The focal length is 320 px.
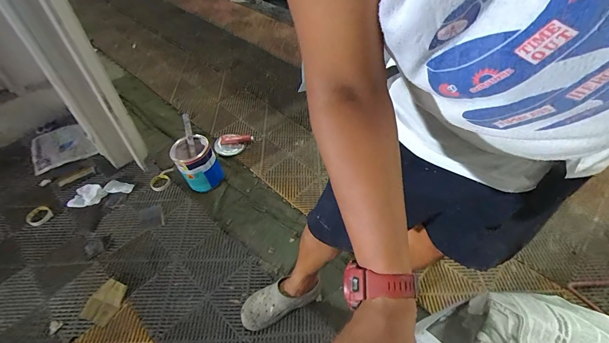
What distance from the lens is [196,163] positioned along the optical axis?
1317 millimetres

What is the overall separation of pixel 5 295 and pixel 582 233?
2.150 m

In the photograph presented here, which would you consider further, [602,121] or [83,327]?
[83,327]

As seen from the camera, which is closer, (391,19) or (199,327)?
(391,19)

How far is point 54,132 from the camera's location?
169.2cm

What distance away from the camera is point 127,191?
4.679ft

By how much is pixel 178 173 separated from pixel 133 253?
42.6 centimetres

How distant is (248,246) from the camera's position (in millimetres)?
1277

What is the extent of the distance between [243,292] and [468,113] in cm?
103.1

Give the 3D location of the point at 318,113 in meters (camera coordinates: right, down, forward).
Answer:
(0.015, -0.061, 0.333)

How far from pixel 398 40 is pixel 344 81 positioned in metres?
0.062

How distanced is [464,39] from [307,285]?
95.2cm

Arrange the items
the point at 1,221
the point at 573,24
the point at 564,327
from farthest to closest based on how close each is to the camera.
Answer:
the point at 1,221 → the point at 564,327 → the point at 573,24

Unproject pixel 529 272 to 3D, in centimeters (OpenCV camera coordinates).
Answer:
(83.7, 37.5, 117.5)

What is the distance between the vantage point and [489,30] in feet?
0.781

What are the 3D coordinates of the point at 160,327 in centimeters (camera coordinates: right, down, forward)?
(-47.6, 51.4, 104.4)

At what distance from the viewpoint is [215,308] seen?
3.591 ft

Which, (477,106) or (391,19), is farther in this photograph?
(477,106)

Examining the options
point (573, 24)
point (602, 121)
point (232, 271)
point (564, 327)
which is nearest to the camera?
point (573, 24)

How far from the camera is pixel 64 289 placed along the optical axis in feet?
3.649

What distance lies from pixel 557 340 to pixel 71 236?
4.881 ft

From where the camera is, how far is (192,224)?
4.321 feet

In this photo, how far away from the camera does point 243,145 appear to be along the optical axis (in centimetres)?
164.2
